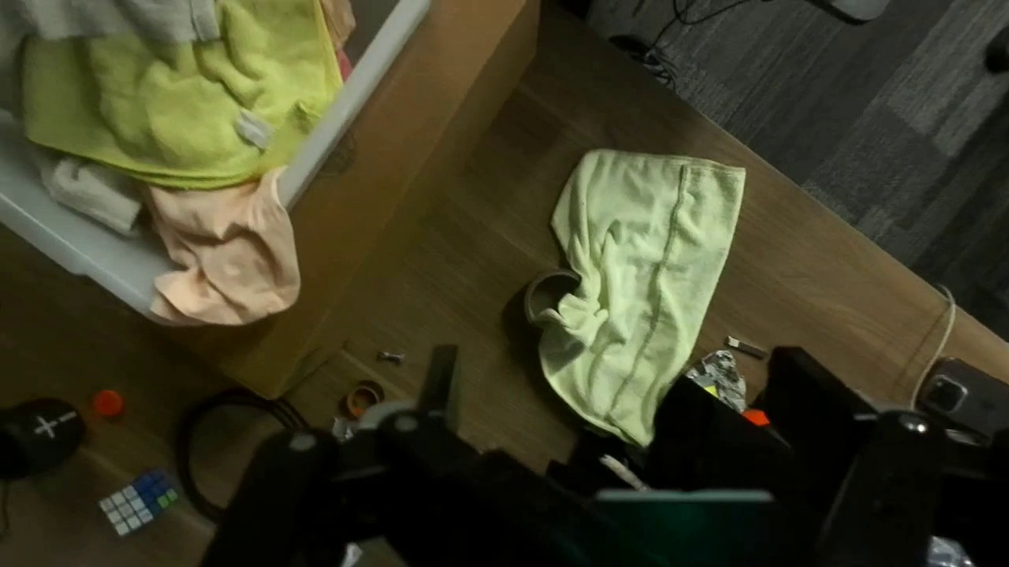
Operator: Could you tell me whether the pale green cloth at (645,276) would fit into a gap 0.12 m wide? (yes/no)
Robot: no
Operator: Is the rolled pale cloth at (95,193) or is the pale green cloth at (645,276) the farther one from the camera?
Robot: The pale green cloth is deeper.
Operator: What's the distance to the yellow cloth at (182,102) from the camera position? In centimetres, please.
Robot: 44.1 cm.
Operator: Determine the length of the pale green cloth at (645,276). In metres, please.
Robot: around 0.366 m
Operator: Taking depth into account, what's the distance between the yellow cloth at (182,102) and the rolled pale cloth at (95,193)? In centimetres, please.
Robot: Just about 10.0 cm.
